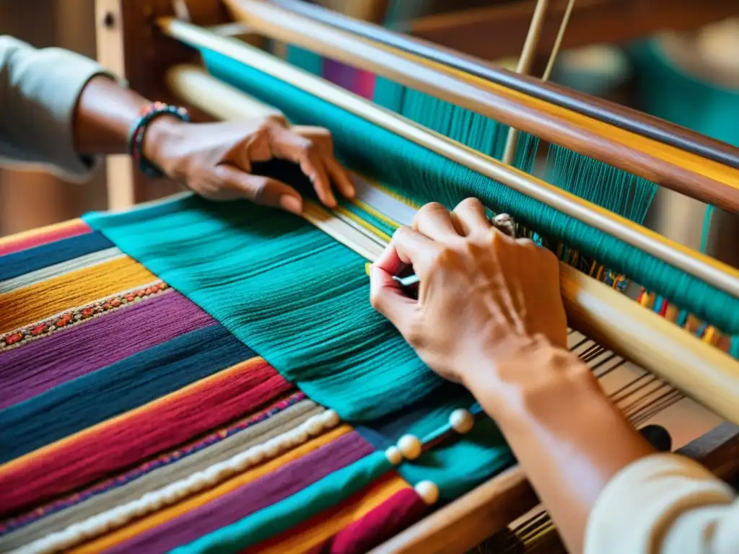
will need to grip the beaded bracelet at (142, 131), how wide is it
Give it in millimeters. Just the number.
63
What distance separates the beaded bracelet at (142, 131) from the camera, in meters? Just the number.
1.008
